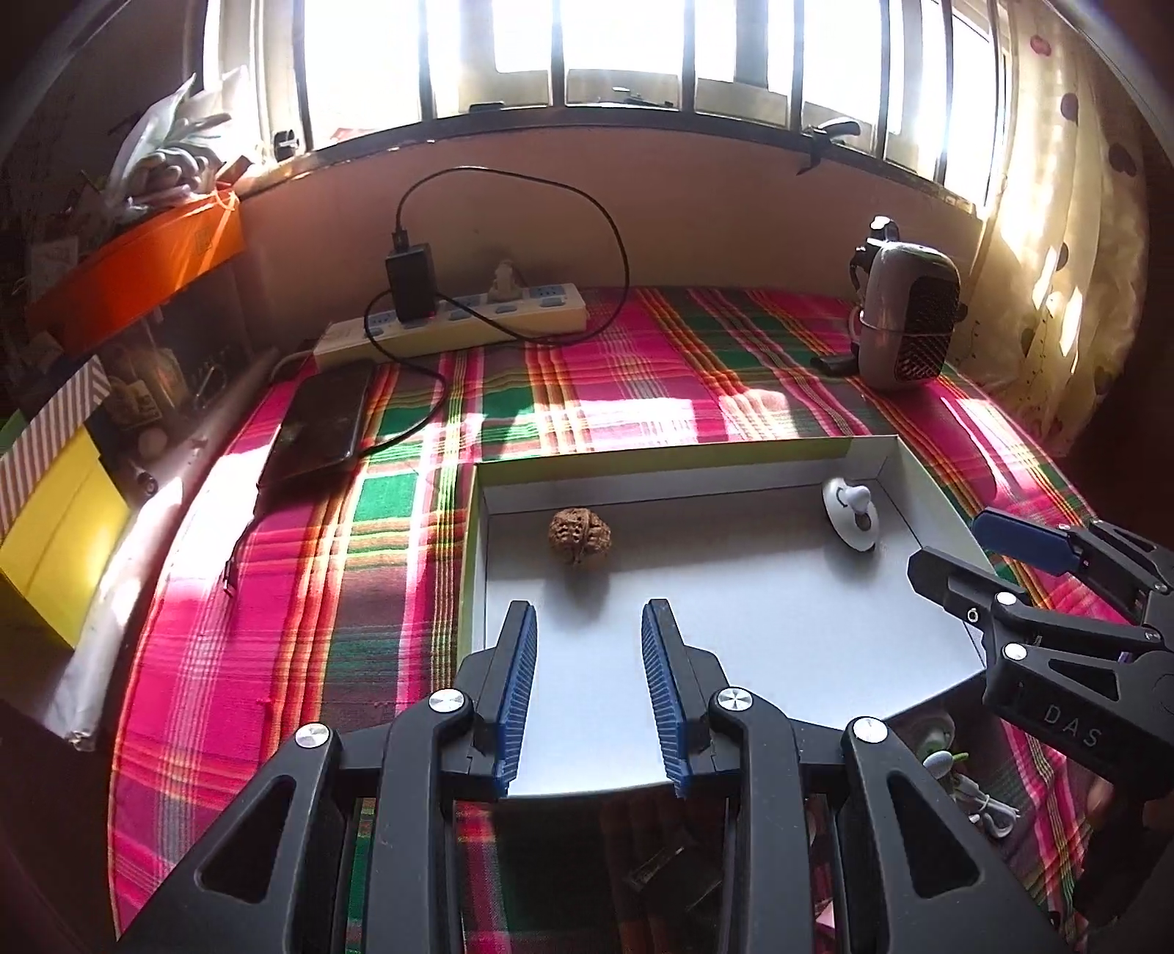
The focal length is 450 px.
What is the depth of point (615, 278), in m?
0.48
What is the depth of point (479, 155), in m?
0.36
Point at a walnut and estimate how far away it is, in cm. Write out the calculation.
Pixel: (577, 534)
Opposite edges: (550, 543), (607, 525)
Size in pixels = √((607 − 550)² + (543 − 525)²) = 60 px
Real size ≈ 2.6 cm
Distance from the camera = focal length × real size / size in pixels = 450 × 2.6 / 60 = 19.5 cm
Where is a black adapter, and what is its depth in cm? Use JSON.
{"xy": [409, 266], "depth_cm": 33.8}
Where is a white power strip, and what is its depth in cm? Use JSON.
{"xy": [548, 310], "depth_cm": 37.3}
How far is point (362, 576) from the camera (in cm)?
20.5
